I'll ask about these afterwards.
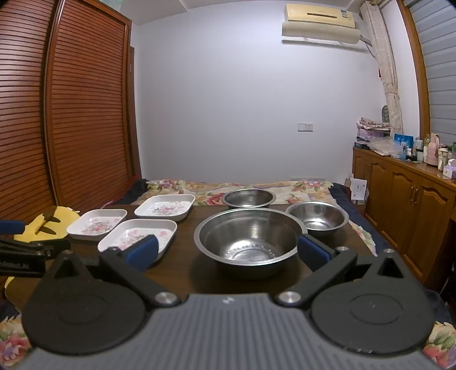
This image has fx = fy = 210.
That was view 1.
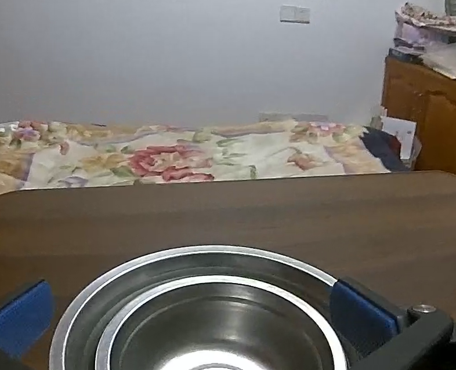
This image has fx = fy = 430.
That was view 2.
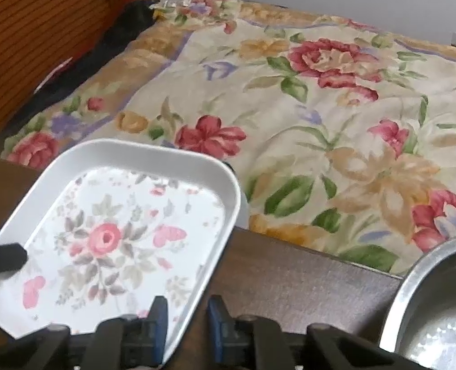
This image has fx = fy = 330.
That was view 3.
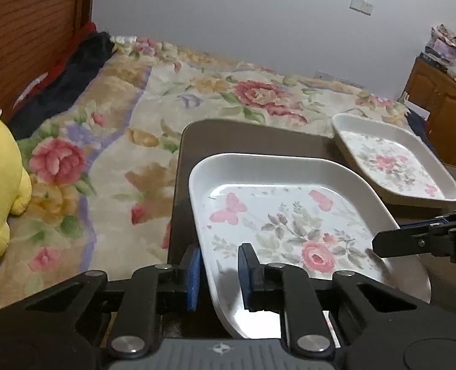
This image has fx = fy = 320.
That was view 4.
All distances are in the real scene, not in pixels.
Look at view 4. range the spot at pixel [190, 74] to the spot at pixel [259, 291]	1.07 metres
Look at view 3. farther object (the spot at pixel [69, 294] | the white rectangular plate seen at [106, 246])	the white rectangular plate seen at [106, 246]
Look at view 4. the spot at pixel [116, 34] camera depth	1.76 metres
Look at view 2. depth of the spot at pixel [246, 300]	0.26 metres
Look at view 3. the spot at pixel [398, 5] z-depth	1.35 metres
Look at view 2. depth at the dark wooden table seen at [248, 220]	0.47 metres
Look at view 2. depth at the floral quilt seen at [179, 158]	1.33 metres
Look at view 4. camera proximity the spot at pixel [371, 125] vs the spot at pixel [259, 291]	the spot at pixel [259, 291]
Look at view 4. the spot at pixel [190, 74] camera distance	1.07 metres
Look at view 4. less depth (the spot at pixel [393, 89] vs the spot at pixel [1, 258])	the spot at pixel [1, 258]
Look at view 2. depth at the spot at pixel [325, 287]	0.26 metres
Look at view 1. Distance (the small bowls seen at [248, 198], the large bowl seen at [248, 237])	0.17 metres
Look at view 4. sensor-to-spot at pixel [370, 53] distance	1.91 metres
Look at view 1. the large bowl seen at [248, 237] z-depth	0.38 metres
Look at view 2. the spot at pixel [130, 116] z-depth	2.20 metres
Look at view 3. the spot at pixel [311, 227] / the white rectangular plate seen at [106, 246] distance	0.37 metres
